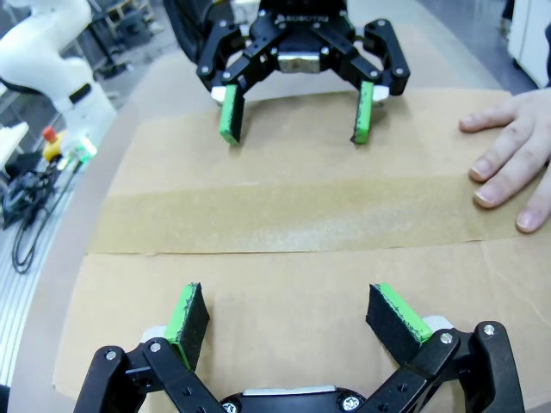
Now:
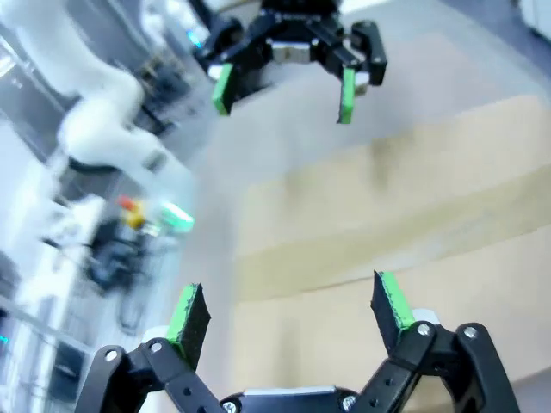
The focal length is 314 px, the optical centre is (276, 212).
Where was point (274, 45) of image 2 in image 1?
moved
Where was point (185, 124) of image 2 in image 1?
[137, 69]
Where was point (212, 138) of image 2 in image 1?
[143, 77]
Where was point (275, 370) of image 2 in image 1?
hidden
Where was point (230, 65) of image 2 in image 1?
moved
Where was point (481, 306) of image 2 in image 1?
hidden
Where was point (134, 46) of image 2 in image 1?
out of view
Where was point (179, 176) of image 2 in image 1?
[101, 111]
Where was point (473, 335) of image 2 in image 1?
on the gripper
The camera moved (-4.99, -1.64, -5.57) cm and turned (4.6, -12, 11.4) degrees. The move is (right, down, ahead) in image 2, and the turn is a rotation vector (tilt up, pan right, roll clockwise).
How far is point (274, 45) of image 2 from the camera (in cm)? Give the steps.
Same point in image 1: it moved, so can't triangulate
Estimated depth ≈ 23.1 cm
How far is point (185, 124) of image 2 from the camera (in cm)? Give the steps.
Same point in image 1: (137, 69)
Lens distortion: too large to triangulate
Estimated depth ≈ 301.4 cm
